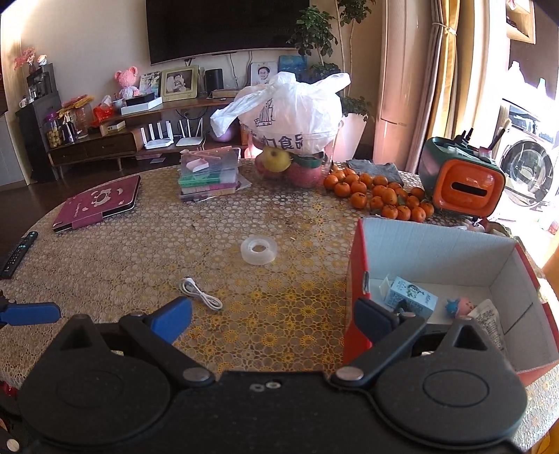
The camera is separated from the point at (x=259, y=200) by 55.0 centimeters.
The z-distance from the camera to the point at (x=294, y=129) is 46.3 centimeters.
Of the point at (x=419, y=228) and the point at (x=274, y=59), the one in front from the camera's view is the point at (x=419, y=228).
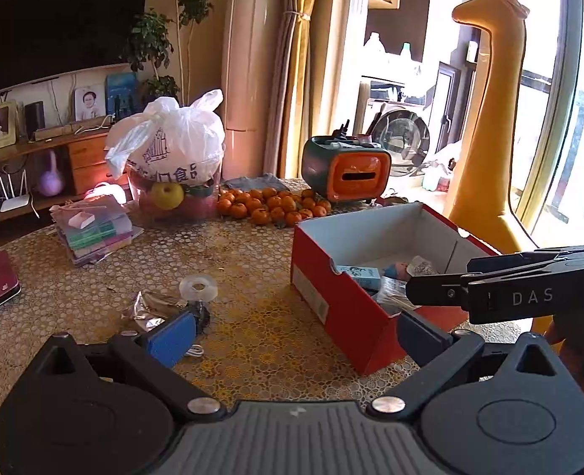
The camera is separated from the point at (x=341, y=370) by 36.3 centimeters.
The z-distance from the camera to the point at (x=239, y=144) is 177.3 centimeters.
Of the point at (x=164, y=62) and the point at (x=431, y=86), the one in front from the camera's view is the point at (x=164, y=62).
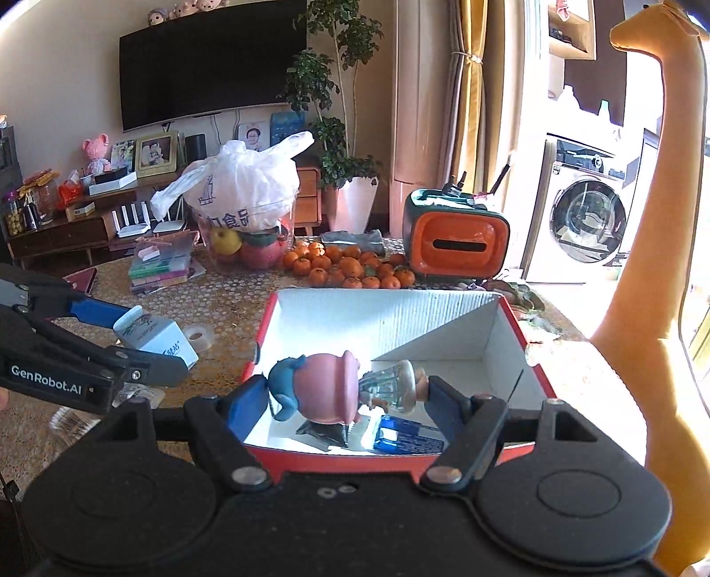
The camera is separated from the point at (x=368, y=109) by 157.4 centimeters.
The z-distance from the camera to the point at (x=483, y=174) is 141.1 centimeters.
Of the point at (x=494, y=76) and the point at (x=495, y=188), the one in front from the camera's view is the point at (x=495, y=188).
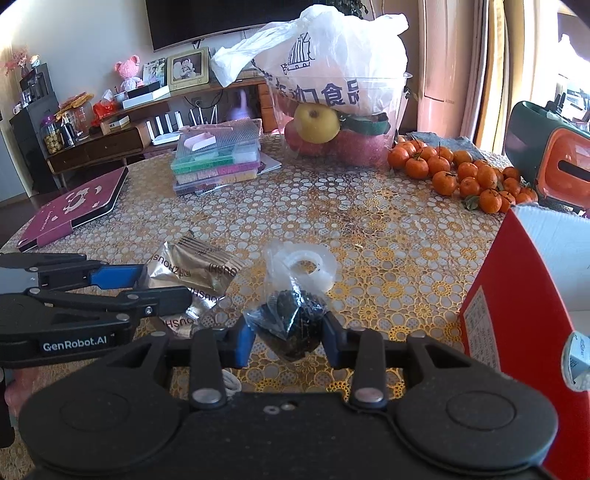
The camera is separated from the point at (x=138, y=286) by 17.2 centimeters.
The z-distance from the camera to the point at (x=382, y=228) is 29.0 centimeters.
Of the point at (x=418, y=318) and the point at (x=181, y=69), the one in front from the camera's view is the point at (x=418, y=318).
